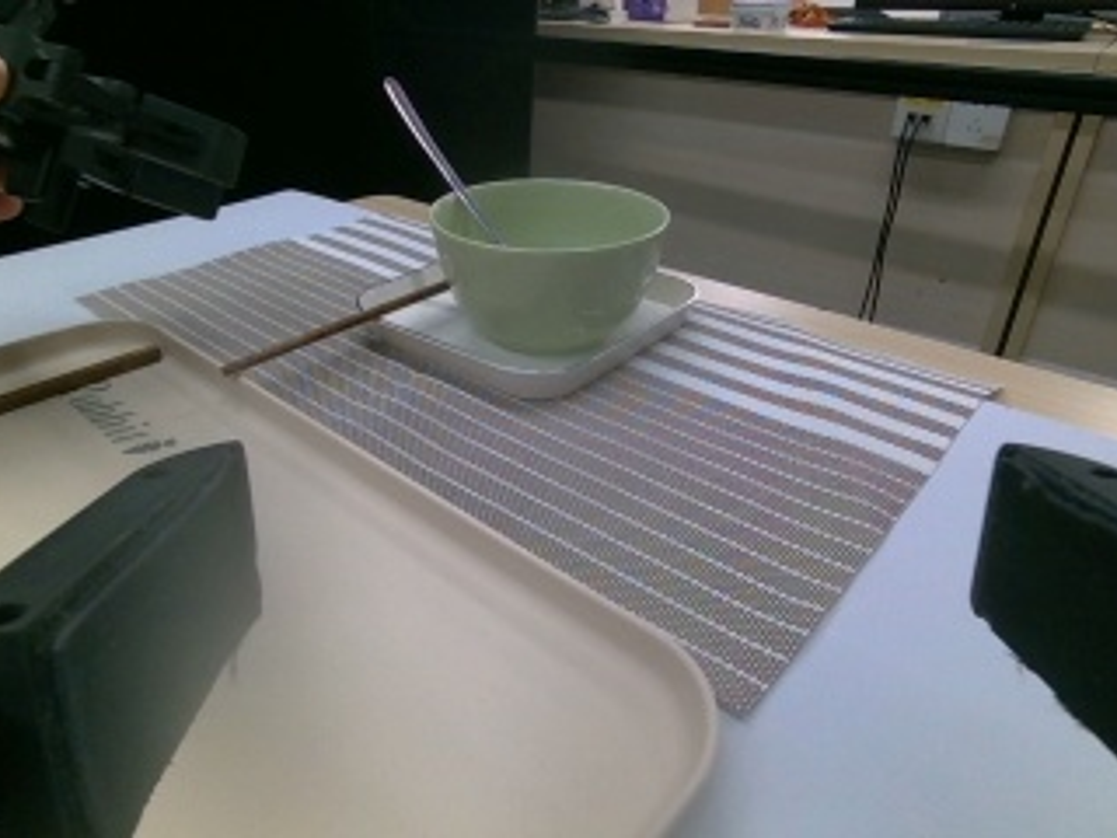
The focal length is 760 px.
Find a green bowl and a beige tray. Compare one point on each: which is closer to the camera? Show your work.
Green bowl: at (549, 288), depth ~ 34.5 cm
Beige tray: at (452, 703), depth ~ 20.5 cm
Comparison: 20.5 < 34.5
Answer: beige tray
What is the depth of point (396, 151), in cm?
121.8
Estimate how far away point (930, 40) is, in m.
1.203
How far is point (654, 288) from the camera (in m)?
0.454
